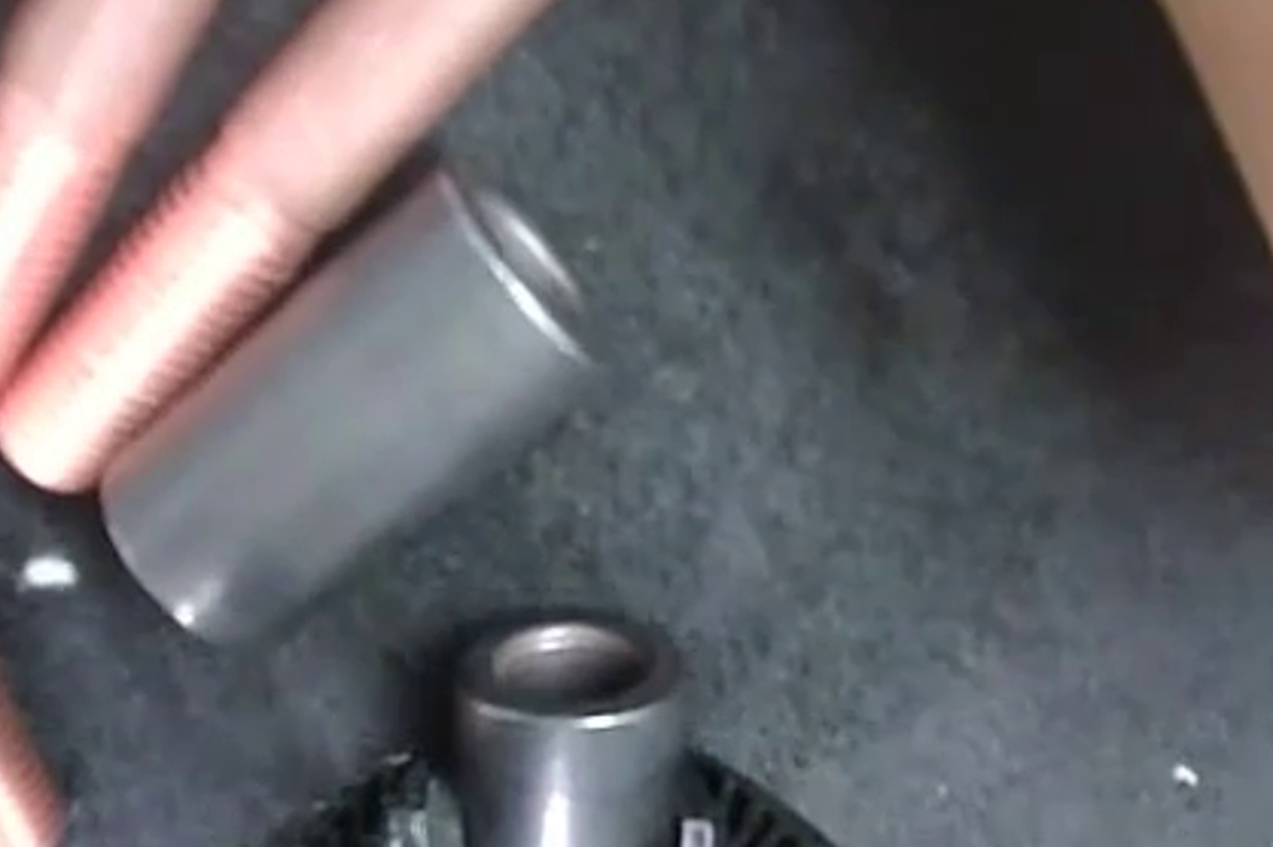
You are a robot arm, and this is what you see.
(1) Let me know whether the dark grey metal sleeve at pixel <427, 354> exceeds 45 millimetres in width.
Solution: No
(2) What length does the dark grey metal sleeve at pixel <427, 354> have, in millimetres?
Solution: 43 millimetres
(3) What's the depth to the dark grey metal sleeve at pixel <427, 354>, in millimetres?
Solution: 106 millimetres
